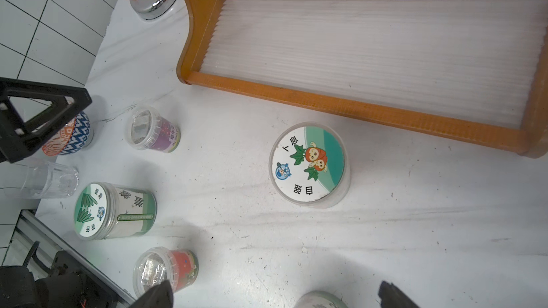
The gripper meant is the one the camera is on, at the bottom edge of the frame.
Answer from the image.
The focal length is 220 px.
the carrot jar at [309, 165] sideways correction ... Right by 3.5 centimeters.
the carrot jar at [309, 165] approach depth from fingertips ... 14.6 centimeters.
